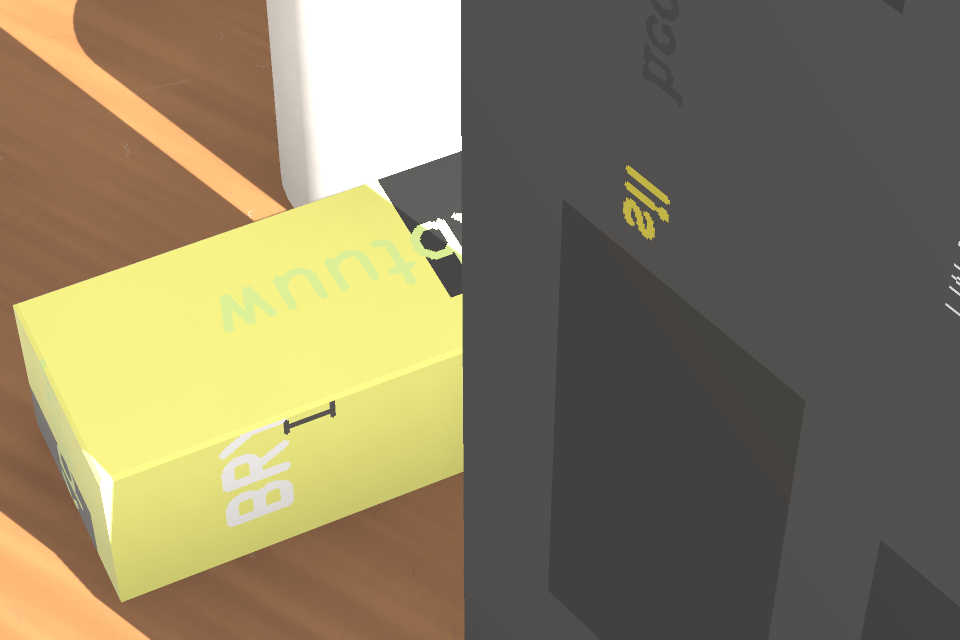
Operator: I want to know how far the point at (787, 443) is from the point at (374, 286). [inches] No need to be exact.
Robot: 7
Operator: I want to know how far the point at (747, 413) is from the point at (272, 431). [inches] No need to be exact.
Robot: 6
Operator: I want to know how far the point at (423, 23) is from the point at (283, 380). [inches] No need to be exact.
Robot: 3
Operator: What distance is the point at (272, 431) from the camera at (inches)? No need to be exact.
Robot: 19
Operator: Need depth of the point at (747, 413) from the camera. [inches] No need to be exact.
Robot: 14
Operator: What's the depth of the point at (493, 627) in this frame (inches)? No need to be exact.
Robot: 18
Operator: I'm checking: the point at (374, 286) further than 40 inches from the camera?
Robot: No.
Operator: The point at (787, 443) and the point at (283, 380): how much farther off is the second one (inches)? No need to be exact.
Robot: 5
